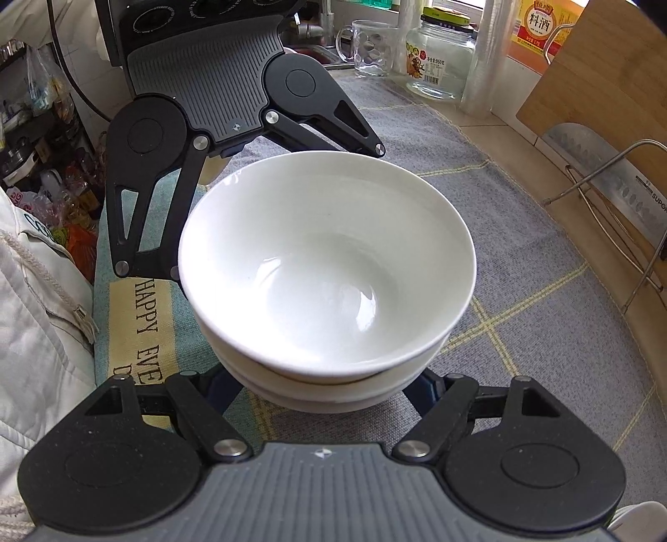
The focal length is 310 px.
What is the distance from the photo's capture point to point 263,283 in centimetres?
13.2

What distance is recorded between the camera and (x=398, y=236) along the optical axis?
5.17 inches

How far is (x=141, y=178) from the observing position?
0.381 ft

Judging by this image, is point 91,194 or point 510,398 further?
point 91,194

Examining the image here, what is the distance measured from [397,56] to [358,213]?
0.447 metres

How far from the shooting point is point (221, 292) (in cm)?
10.8

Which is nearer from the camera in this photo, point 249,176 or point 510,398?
point 510,398

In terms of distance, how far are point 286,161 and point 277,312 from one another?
0.212ft

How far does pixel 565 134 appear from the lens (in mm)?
219

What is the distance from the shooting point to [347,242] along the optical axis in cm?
14.2

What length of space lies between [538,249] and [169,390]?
0.938ft

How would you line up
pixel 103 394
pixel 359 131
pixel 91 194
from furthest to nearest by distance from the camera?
pixel 91 194 > pixel 359 131 > pixel 103 394

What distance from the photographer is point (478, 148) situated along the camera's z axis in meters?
0.308

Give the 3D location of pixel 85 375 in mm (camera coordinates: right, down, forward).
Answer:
(-159, 60, 157)

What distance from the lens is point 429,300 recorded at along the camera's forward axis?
0.366 feet

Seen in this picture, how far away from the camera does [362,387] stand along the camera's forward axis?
3.19 inches

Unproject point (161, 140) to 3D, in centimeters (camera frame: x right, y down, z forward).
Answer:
(-7.4, -6.6, 11.7)

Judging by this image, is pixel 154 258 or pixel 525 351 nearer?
pixel 154 258

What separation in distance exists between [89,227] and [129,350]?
166.8 centimetres

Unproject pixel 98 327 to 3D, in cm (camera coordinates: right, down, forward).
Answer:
(-16.3, 3.1, 18.1)

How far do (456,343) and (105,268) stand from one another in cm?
27.0

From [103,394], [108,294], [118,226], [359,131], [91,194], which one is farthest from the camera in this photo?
[91,194]

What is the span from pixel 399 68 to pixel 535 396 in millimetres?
527
